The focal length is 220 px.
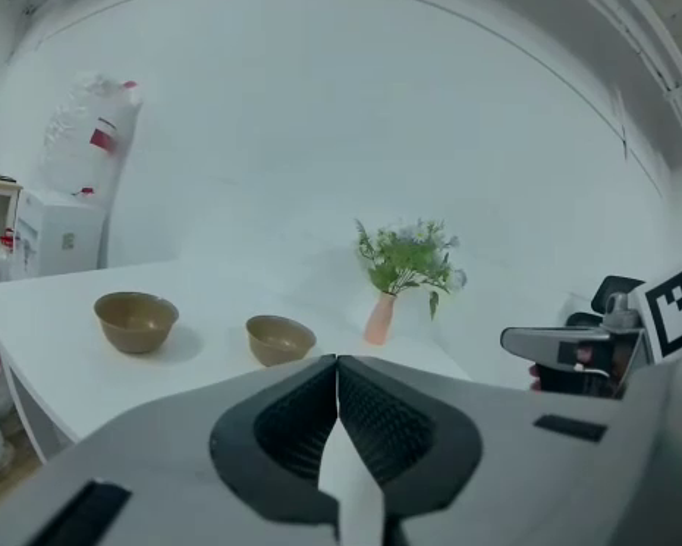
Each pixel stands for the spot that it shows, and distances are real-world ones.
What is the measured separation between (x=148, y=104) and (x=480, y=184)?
135.7 centimetres

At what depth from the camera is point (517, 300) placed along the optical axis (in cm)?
73.6

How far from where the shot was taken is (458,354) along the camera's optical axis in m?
0.749

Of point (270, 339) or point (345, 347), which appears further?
point (345, 347)

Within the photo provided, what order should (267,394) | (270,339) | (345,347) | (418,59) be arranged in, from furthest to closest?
(418,59), (345,347), (270,339), (267,394)

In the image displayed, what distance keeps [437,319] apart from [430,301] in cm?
32.5

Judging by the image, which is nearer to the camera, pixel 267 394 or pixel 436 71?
pixel 267 394

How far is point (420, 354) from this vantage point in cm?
55.9

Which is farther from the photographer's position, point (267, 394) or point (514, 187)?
point (514, 187)

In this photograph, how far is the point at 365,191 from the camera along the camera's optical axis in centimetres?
66.2

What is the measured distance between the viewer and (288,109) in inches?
24.15

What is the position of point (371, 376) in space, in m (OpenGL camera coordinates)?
(0.013, -0.045, -0.092)

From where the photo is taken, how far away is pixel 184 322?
350 millimetres

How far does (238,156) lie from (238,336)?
0.581m

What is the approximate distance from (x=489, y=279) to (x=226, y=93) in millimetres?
1177

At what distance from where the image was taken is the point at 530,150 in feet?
2.176

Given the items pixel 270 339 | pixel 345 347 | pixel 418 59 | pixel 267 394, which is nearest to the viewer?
pixel 267 394

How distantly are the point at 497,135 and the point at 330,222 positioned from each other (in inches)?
29.08

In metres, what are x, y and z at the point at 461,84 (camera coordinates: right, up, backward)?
(0.484, 0.721, -0.620)

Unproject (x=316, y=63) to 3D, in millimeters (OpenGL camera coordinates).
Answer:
(-87, 754, -591)

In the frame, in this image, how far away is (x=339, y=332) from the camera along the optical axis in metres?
0.559

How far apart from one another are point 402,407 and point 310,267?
63.1 centimetres

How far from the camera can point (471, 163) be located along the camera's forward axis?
26.13 inches
